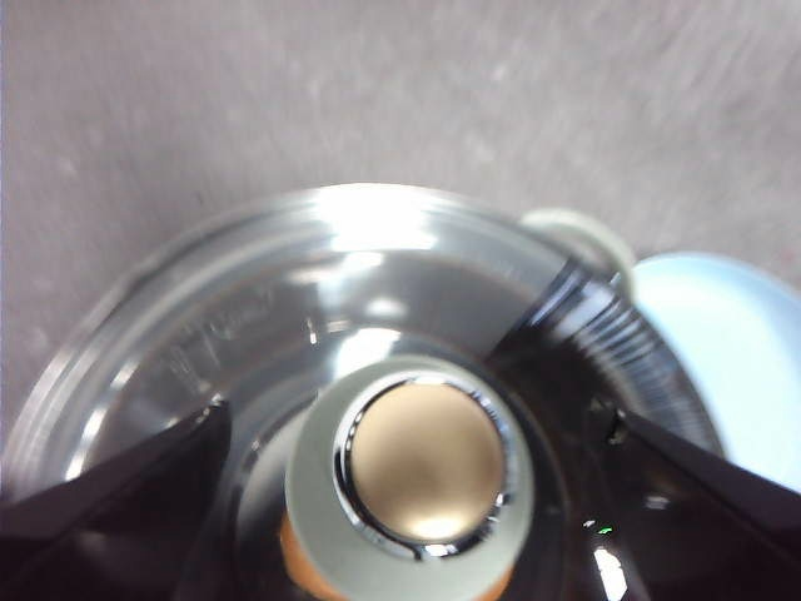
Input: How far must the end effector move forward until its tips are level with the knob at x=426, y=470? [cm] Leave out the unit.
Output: 0.6
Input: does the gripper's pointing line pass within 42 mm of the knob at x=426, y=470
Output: Yes
